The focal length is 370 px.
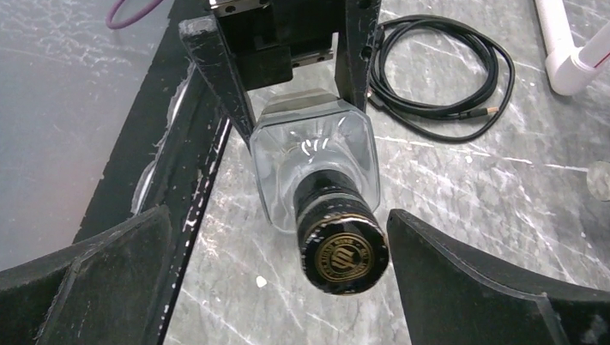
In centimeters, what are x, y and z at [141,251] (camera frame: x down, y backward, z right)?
(2.7, -12.4, -5.6)

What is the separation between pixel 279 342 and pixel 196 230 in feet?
0.43

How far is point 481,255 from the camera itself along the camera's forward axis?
10.0 centimetres

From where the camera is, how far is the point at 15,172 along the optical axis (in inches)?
15.36

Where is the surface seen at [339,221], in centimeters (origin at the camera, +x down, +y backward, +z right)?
(1.5, -11.4, 1.0)

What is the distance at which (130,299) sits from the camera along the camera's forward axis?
0.378 feet

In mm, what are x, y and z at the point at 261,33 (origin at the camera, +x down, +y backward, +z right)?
(-91, -243, -29)

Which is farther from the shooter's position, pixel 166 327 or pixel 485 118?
pixel 485 118

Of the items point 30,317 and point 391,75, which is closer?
point 30,317

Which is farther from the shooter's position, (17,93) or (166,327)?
(17,93)

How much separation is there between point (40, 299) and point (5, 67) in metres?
0.52

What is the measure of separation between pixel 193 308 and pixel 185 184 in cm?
12.4

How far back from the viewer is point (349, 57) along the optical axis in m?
0.23

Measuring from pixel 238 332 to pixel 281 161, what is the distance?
8.10 inches

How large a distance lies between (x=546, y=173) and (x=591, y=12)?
245 mm

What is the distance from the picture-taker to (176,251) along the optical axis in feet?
1.17

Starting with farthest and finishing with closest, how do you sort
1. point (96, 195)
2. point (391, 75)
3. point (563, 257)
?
point (391, 75) > point (96, 195) > point (563, 257)

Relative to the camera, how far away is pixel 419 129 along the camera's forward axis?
40.1 cm

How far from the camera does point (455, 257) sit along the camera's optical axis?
9.6 centimetres

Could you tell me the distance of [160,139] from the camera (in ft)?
1.32

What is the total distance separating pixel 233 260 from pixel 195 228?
0.169 ft

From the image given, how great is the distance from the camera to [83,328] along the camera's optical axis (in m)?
0.09

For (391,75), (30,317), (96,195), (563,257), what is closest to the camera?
(30,317)
